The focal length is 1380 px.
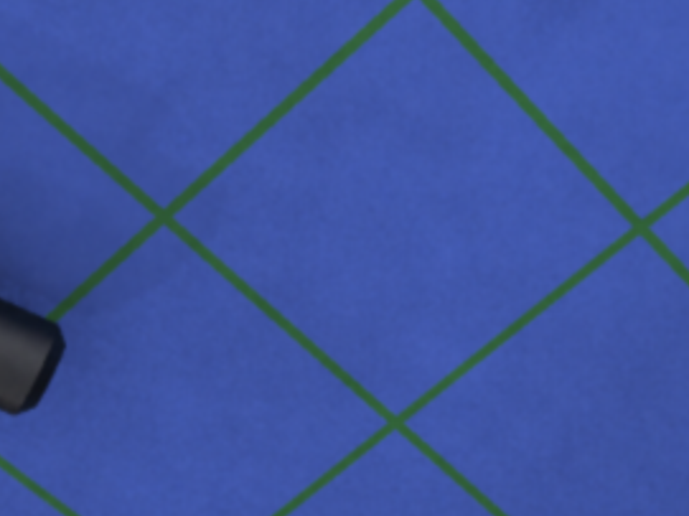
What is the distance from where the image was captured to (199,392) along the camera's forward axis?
0.548 feet

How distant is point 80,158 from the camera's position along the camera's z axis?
15.3cm

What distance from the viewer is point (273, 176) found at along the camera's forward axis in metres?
0.154

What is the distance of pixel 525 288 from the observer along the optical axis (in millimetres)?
161

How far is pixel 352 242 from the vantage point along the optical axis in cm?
15.8

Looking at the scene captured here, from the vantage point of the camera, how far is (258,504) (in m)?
0.174
